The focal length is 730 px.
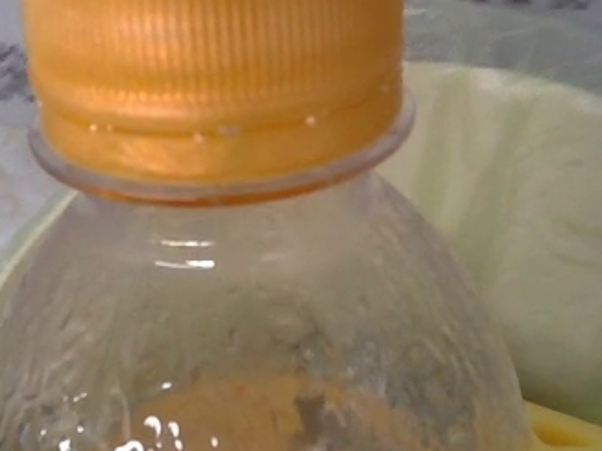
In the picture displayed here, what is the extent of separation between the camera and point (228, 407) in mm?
68

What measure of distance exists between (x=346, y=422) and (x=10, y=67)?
1.969 ft

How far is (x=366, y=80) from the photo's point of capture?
72 millimetres

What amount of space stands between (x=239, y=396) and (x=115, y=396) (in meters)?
0.012

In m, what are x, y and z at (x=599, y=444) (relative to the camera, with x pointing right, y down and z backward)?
(0.032, 0.023, -0.082)

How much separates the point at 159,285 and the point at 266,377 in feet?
0.045

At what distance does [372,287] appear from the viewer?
2.98 inches

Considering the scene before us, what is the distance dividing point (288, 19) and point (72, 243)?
0.034m

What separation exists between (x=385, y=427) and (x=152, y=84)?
3.9 cm

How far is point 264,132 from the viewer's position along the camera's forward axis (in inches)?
2.67

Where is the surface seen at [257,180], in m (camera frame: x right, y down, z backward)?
(-0.004, -0.004, -0.070)

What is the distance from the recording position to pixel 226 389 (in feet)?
0.225

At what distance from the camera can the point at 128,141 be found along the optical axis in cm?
6.9

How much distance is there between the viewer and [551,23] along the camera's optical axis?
463mm

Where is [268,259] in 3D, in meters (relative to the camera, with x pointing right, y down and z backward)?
(-0.003, 0.003, -0.073)

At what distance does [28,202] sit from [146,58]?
1.932 ft

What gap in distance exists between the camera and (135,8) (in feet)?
0.208

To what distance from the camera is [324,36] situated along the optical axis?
67 millimetres
